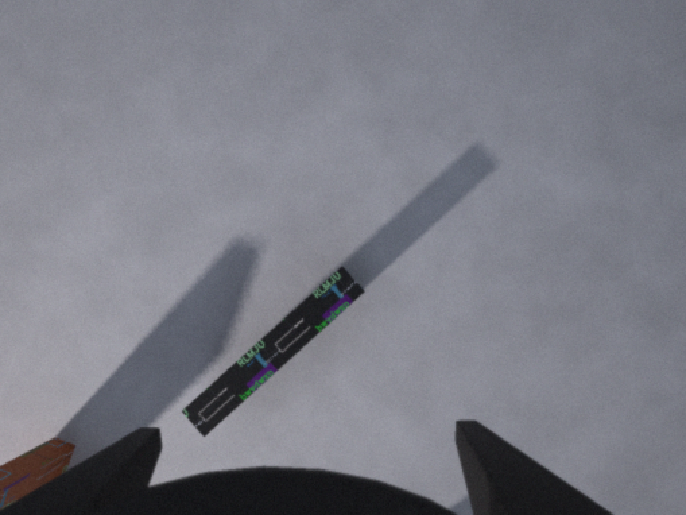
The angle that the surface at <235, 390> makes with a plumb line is 90°.
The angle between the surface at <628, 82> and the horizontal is 0°.
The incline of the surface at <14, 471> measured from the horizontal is 90°.
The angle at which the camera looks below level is 88°.
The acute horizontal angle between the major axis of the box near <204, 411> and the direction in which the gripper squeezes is 41°.
